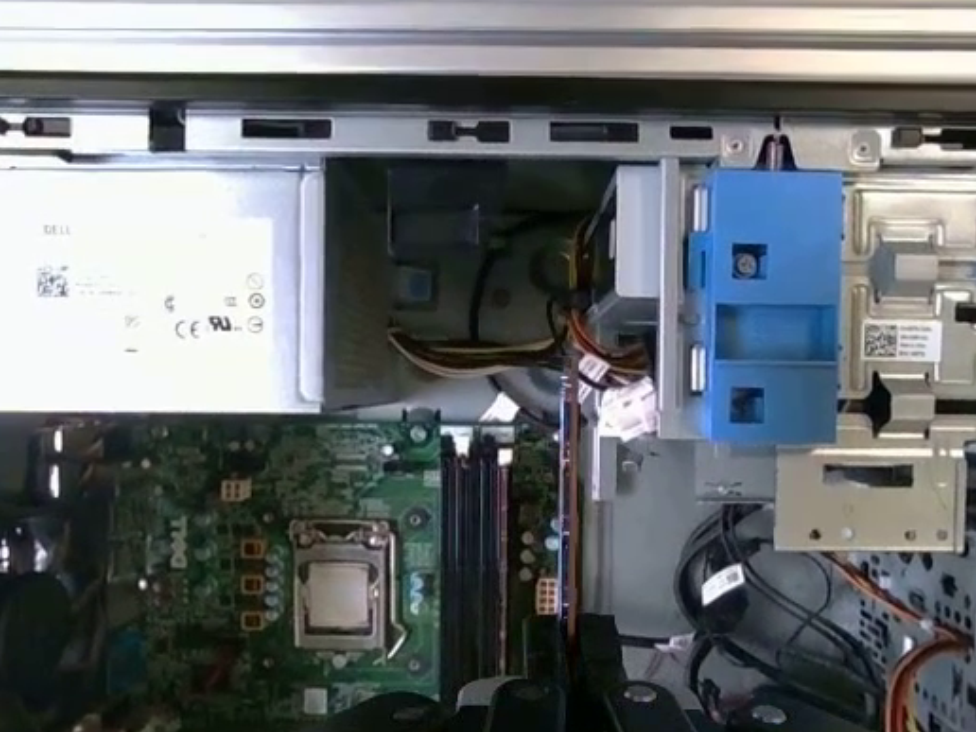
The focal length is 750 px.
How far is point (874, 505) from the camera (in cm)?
23.4
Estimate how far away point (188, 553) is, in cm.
38.2
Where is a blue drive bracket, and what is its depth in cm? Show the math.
Position in the image: (763, 269)
Endpoints: (759, 444), (767, 172)
Span in the image = √((767 - 759)² + (444 - 172)²) = 272 px
True span ≈ 8.1 cm
Depth = focal length × true span / span in the image = 750 × 8.1 / 272 = 22.3 cm
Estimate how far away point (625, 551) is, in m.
0.399
